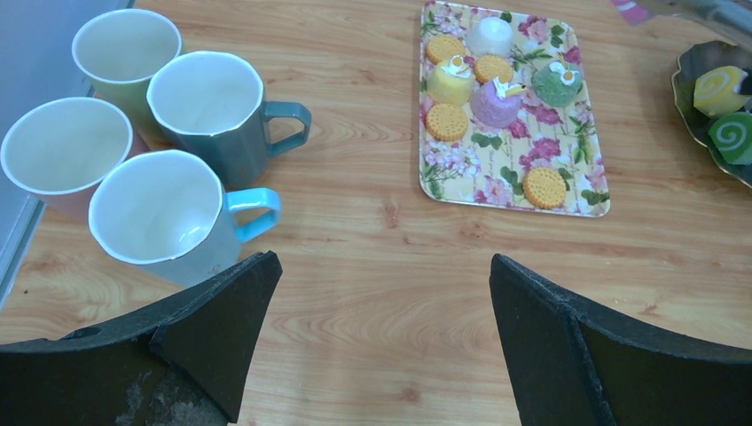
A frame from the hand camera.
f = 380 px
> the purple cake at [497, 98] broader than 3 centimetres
yes
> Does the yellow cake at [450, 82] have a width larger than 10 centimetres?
no
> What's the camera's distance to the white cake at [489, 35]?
47.2 centimetres
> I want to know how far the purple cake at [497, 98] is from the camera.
42.7 centimetres
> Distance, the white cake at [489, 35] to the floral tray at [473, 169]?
18.2 centimetres
